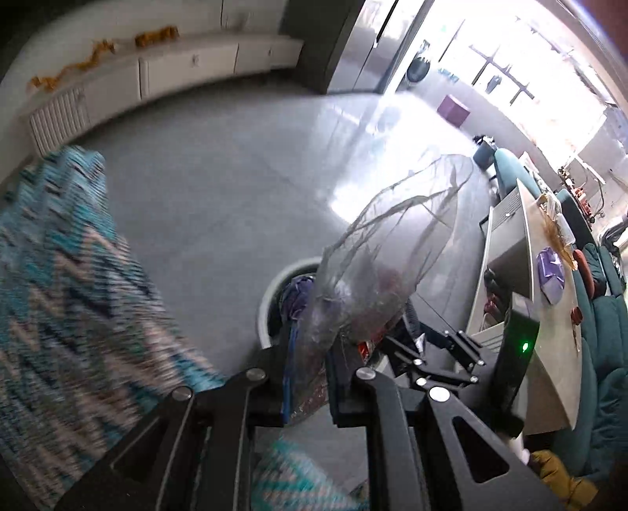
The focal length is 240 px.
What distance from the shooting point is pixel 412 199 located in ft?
0.341

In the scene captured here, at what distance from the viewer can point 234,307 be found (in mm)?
620

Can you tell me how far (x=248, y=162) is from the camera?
0.911 meters

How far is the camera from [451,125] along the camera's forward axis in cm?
250.2

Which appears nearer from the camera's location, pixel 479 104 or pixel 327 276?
pixel 327 276

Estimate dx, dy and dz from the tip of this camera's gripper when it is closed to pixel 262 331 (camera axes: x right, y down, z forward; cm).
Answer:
(-7.5, 6.9, 22.8)

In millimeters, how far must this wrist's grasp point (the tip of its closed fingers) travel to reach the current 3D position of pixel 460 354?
202

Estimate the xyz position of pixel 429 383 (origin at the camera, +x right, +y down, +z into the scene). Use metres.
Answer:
(0.096, 0.097, 0.162)

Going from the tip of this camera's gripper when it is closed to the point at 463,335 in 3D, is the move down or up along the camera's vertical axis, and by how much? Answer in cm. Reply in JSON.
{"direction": "down", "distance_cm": 5.1}

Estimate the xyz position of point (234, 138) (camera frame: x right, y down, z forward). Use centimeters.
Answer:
(-35.6, -58.6, 97.0)

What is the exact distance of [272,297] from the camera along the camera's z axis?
15.63 inches

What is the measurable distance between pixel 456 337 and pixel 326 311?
8.86 inches

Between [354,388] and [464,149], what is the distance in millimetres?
2947

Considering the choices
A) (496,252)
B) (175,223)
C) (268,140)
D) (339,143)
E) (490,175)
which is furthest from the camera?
(490,175)

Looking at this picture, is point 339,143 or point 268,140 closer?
point 268,140

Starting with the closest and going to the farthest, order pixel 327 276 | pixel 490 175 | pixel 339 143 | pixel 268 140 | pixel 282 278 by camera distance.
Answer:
1. pixel 327 276
2. pixel 282 278
3. pixel 268 140
4. pixel 339 143
5. pixel 490 175

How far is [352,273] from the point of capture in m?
0.104

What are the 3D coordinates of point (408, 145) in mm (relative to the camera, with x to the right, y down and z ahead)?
(708, -864, 1485)

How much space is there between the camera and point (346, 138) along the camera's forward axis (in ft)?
4.066

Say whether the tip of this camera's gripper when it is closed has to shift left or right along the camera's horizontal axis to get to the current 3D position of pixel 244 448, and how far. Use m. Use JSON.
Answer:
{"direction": "left", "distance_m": 0.017}

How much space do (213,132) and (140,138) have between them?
37.8 centimetres

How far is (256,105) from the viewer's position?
1.180m

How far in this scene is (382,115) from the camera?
5.416 ft

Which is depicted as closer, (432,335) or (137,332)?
(137,332)

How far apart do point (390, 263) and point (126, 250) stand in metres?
0.217

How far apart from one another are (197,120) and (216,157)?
36.6 centimetres

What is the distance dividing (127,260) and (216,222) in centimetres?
60.0
